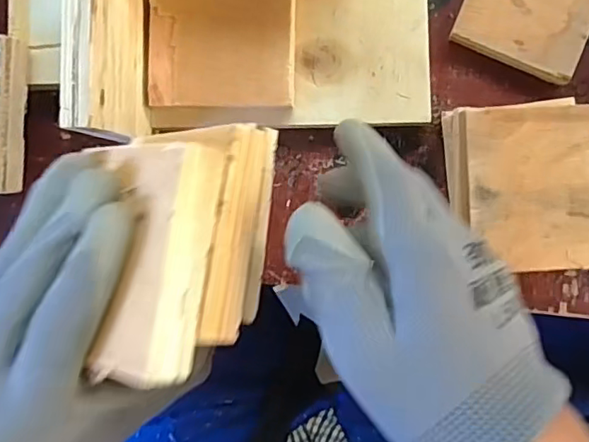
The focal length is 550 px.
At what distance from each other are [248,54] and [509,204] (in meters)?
0.178

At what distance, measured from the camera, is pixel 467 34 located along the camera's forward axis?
13.12 inches

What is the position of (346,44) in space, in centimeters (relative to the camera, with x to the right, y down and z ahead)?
(3.5, -11.4, 33.9)

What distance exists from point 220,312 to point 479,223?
14.5cm

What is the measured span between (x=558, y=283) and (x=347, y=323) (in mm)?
207

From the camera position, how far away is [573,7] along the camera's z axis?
1.060ft

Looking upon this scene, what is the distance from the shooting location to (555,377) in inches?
8.94

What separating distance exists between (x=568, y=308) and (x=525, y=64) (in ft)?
0.545

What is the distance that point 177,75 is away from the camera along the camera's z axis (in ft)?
1.101

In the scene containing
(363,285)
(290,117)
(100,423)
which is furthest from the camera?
(290,117)

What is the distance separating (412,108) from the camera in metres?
0.336

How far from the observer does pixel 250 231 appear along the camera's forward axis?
24.8 cm

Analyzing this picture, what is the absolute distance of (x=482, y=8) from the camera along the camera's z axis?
1.083ft

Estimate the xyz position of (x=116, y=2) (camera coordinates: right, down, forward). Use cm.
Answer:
(-9.4, -11.9, 29.9)

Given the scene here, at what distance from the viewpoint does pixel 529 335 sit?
0.231 metres

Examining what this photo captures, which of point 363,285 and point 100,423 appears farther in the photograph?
point 100,423

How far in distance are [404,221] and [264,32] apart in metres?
0.165

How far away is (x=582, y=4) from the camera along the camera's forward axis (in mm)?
322

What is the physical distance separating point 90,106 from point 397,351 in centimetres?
18.8

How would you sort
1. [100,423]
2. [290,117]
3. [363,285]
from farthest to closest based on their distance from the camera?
[290,117]
[100,423]
[363,285]

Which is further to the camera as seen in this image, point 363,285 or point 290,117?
point 290,117

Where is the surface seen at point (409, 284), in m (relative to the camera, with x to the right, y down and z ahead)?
(0.047, 0.025, 0.218)
